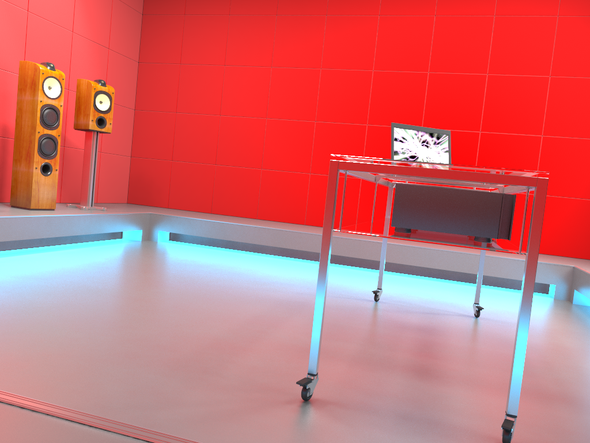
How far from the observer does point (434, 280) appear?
12.9 feet

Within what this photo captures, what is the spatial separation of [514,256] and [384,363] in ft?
7.94

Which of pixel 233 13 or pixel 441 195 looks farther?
pixel 233 13

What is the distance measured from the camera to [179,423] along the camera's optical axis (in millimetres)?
1227

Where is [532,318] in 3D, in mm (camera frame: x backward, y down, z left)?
(-2871, 546, -1335)

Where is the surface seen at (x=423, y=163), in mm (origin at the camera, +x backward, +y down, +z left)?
(-1333, -151, -335)

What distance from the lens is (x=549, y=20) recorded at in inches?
169

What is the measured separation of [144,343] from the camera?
1777 millimetres

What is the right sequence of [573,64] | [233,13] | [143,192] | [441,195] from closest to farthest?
[441,195]
[573,64]
[233,13]
[143,192]

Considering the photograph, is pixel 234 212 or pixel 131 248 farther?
pixel 234 212

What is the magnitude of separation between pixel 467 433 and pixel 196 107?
14.8 ft

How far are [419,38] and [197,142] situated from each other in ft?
7.79

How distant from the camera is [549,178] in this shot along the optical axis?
434cm

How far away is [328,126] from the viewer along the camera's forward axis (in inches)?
191

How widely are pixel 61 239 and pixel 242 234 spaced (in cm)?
138

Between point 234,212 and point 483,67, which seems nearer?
point 483,67

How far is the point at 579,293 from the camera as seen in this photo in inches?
137

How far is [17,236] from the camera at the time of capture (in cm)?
315

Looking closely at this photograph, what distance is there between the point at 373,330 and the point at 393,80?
304 cm

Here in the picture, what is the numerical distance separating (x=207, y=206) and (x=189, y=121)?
0.90 m

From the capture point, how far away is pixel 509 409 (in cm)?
129

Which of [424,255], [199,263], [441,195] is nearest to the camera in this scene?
[441,195]

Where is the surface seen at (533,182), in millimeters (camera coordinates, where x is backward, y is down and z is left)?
(-1260, -96, -589)
